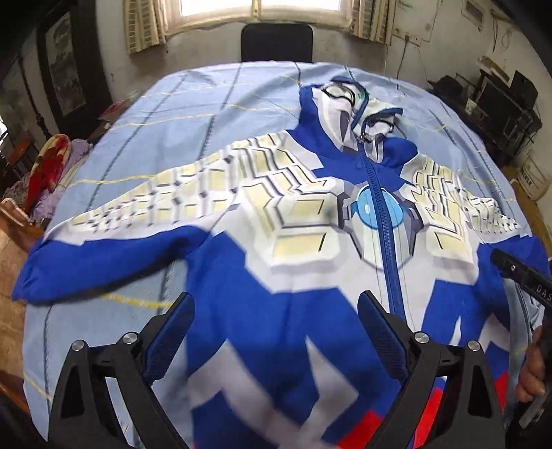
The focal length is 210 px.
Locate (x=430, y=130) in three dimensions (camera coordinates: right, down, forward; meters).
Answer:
(0.332, -0.227, 0.329)

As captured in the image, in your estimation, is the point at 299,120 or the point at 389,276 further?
the point at 299,120

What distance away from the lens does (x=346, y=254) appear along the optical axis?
176mm

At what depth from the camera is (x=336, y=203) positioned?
195 millimetres

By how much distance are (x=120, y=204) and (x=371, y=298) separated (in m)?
0.269

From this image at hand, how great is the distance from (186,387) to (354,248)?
0.582 feet

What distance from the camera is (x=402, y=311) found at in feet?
0.481

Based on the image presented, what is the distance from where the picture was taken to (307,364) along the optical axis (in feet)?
0.417

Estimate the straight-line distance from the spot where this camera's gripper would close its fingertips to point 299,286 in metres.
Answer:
0.033

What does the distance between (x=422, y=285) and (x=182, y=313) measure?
190mm

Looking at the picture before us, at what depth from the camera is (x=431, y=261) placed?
16.5cm

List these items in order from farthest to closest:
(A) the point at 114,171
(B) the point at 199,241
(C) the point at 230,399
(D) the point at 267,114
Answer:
(D) the point at 267,114
(A) the point at 114,171
(B) the point at 199,241
(C) the point at 230,399

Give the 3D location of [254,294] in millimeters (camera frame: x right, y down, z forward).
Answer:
(-17, 42, 151)

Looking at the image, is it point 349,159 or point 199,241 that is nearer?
point 199,241

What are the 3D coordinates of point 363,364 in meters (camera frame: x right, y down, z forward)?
(0.062, 0.092, 0.123)

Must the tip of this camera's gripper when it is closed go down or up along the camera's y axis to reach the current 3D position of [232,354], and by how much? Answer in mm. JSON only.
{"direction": "down", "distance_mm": 45}

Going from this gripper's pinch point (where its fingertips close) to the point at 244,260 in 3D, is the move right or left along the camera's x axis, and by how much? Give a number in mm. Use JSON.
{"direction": "left", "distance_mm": 25}

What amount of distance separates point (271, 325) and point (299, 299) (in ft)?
0.093

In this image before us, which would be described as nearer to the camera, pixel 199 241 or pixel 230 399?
pixel 230 399

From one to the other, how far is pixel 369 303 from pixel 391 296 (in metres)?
0.076

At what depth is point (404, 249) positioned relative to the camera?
0.175 m

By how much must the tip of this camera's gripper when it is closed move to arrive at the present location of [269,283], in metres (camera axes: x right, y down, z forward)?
(-0.005, 0.001, 0.026)

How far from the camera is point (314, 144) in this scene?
0.788ft

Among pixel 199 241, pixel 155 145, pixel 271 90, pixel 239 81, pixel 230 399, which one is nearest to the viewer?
pixel 230 399

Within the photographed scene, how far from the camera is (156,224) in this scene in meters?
0.186

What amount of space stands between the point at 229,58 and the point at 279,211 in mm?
1353

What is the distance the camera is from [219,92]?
36.3cm
